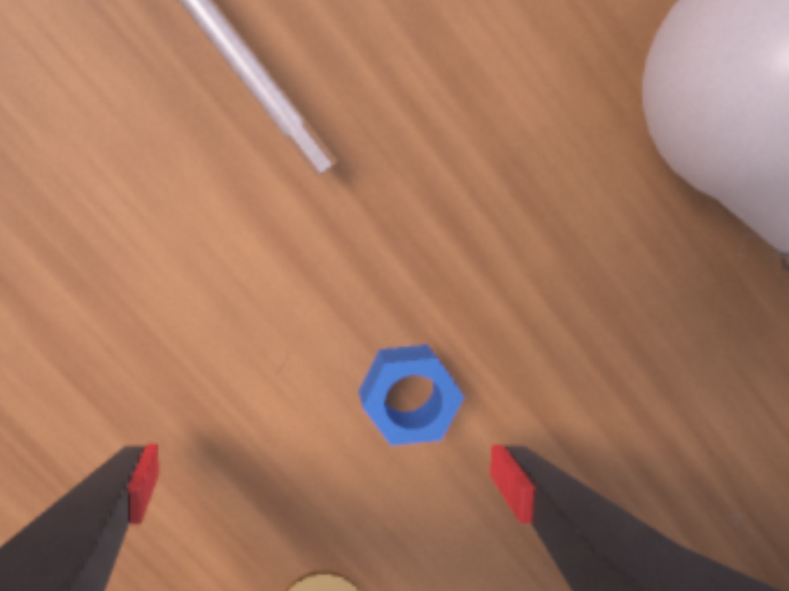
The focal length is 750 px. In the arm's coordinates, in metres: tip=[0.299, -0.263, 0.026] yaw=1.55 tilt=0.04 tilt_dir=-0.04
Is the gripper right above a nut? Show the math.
Nut: pixel (415, 419)
Going straight down, the gripper lands at: (320, 422)
Offset right in the picture ≈ 0.021 m
Offset up in the picture ≈ 0.003 m
Picture right, in the arm's axes = (cos(yaw), sin(yaw)) = (cos(1.55), sin(1.55)) = (0.021, 1.000)
Picture up, in the arm's axes = (-sin(yaw), cos(yaw)) = (-1.000, 0.021)
Move = offset right × picture right + offset up × picture up = 0.021 × (0.021, 1.000) + 0.003 × (-1.000, 0.021) = (-0.003, 0.021) m
New position = tip + move = (0.299, -0.263) + (-0.003, 0.021) = (0.296, -0.242) m
Distance to move = √((-0.003)² + 0.021²) = 0.021 m
Lined up (within 0.02 m)? 0.021 ≥ 0.02, so no
